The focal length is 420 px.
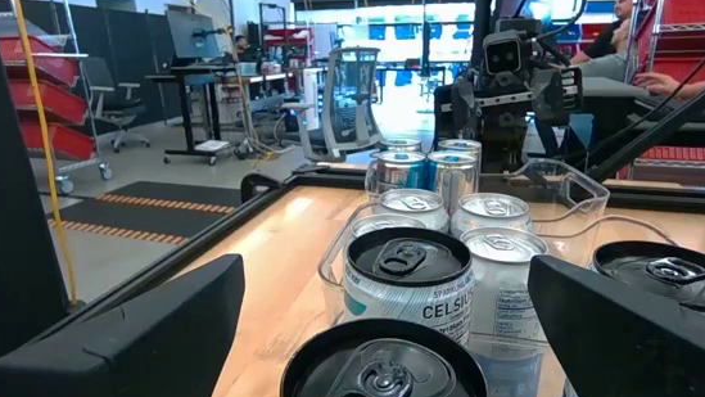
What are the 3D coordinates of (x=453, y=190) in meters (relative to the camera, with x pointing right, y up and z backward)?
(0.106, 0.008, -0.434)

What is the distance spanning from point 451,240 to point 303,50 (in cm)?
512.0

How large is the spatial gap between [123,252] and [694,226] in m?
2.83

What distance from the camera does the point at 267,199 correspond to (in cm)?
73.7

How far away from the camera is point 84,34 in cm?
478.1

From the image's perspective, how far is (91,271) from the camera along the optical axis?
2402 mm

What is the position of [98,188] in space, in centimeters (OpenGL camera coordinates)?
(-241.9, 9.7, -397.5)

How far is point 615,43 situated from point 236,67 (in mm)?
3816

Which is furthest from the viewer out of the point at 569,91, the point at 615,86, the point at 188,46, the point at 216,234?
the point at 188,46

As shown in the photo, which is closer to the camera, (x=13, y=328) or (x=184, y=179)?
(x=13, y=328)

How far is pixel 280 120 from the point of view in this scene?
4807 millimetres

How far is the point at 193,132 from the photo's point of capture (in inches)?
212.87

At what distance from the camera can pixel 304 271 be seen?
0.51 metres

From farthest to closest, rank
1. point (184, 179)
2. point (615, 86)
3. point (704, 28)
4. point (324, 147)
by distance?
1. point (184, 179)
2. point (324, 147)
3. point (704, 28)
4. point (615, 86)

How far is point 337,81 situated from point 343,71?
0.09 m

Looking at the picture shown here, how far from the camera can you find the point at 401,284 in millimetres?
165

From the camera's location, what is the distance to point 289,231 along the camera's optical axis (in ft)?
2.07

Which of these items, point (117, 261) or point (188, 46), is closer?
point (117, 261)

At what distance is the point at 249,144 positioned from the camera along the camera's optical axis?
15.572 feet

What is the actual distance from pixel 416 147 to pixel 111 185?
429.4cm

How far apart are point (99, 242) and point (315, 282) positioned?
285.5 cm

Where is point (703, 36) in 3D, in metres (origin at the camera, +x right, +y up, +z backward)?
(1.610, 0.743, -1.865)
